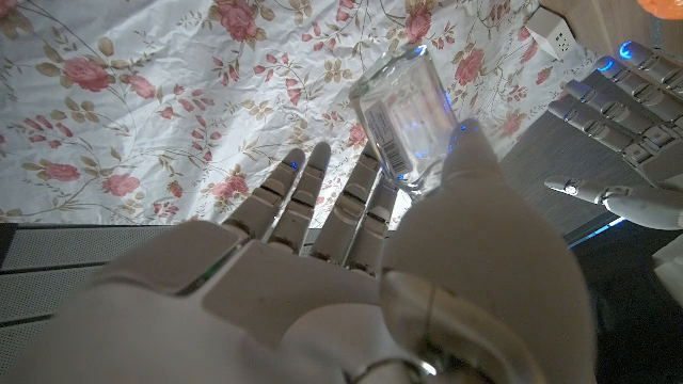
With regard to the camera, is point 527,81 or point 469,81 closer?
point 469,81

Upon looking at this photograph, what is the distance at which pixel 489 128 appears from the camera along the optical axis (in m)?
0.842

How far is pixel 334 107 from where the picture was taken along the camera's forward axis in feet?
1.790

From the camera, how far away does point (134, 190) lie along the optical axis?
1.762 feet

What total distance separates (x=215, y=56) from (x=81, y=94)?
0.209 meters

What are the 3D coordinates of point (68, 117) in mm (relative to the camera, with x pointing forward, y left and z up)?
(394, 456, 126)

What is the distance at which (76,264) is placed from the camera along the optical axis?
119.3 cm

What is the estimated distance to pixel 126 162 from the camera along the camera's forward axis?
0.483 meters

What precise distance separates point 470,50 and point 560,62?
1.241 feet

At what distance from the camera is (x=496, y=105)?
2.591 ft

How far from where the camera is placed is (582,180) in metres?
0.308

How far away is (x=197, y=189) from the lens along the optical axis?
588 millimetres

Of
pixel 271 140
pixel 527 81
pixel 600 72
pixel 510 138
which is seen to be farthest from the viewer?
pixel 510 138

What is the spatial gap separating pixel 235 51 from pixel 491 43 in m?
0.585

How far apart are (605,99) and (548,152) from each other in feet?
5.585

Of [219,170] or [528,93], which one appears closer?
[219,170]

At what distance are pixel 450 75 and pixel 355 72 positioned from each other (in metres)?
0.245

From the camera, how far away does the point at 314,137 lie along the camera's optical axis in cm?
58.2

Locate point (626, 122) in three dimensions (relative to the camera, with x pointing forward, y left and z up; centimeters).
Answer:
(27.5, -32.3, 8.3)

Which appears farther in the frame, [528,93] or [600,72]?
[528,93]

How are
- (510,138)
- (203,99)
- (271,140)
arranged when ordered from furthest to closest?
(510,138), (271,140), (203,99)

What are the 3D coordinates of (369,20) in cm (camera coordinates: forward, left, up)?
(44.2, -4.4, 30.7)

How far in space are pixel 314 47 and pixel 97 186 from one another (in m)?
0.516
